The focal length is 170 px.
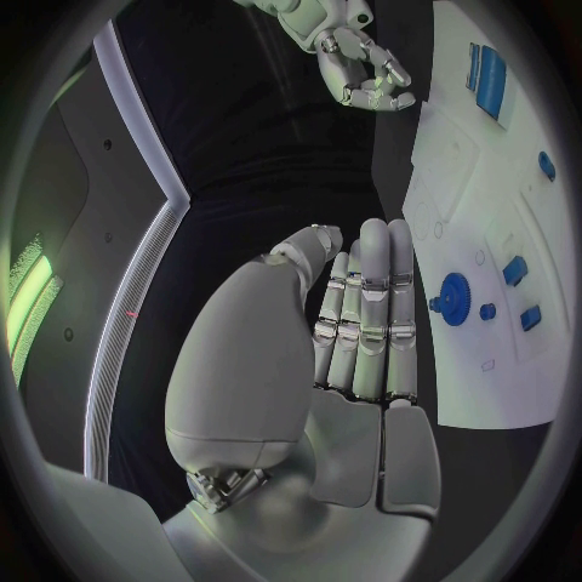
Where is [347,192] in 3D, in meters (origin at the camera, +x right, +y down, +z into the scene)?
(0.353, -0.517, 0.964)

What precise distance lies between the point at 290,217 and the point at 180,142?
4.873 ft

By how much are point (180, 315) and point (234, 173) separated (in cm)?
113.8

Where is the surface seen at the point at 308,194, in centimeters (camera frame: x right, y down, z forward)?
(10.4, -52.7, 104.3)

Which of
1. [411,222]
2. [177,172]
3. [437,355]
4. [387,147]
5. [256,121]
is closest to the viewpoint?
[437,355]

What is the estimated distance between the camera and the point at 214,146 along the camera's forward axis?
1.208 m

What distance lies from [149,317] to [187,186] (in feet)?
4.290

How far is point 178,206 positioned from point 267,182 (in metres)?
1.113

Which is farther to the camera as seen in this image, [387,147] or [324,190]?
[324,190]

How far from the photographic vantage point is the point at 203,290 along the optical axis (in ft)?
3.332

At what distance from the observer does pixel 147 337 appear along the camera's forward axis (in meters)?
1.061

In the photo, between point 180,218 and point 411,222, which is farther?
point 180,218

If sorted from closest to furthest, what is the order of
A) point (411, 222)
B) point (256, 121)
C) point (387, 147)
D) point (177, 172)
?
point (411, 222)
point (387, 147)
point (256, 121)
point (177, 172)

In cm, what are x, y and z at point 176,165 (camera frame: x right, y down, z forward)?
(-137.6, -118.5, 142.5)

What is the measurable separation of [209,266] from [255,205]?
503 millimetres

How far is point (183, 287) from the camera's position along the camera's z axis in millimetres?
1116

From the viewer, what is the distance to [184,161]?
4.533 feet

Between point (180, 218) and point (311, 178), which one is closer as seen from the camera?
point (311, 178)

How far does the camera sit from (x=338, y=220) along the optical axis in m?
0.904

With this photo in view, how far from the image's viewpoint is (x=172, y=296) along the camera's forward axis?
3.689 feet

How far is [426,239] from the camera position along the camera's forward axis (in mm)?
256

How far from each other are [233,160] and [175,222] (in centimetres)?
84.7

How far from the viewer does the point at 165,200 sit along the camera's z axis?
137.2cm
